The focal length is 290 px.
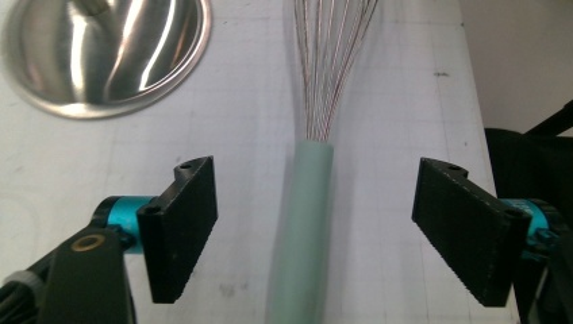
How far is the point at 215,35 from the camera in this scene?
209 millimetres

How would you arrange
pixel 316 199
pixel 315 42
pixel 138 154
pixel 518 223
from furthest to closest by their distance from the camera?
1. pixel 315 42
2. pixel 138 154
3. pixel 316 199
4. pixel 518 223

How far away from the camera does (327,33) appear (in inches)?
8.32

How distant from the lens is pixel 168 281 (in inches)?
2.80

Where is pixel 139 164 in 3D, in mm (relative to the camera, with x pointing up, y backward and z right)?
(-1, -183, -92)

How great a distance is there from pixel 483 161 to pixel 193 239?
18.5 centimetres

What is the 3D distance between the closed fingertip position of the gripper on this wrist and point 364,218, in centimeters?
7.7

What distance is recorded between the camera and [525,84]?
894mm

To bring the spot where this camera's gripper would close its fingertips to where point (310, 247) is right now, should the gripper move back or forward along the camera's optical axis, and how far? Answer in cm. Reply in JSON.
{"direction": "forward", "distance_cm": 3.7}

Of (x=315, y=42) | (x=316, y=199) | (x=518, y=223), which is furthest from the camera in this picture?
(x=315, y=42)

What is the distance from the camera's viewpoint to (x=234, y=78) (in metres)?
0.200

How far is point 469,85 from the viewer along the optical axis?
0.202 m

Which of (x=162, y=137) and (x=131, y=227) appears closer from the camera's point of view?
(x=131, y=227)

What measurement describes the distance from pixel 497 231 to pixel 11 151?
0.252 meters

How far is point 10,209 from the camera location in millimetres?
174

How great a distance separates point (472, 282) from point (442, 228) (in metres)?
0.017

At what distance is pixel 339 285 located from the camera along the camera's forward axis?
0.544 feet

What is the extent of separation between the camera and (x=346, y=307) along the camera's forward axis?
16.3cm

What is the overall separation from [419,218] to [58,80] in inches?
8.99

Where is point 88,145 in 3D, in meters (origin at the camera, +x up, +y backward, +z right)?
(0.011, -0.186, -0.126)

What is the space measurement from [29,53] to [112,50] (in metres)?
0.056

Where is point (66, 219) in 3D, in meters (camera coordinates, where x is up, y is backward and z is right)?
(-0.034, -0.173, -0.131)

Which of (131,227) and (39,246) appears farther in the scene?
(39,246)

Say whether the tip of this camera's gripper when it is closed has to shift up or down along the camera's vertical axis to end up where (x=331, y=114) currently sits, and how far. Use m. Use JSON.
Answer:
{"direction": "up", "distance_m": 0.039}

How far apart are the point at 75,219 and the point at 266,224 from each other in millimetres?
114

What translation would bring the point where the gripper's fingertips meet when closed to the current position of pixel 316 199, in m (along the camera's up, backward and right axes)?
(-0.012, -0.042, 0.006)

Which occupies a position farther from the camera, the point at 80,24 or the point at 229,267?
the point at 80,24
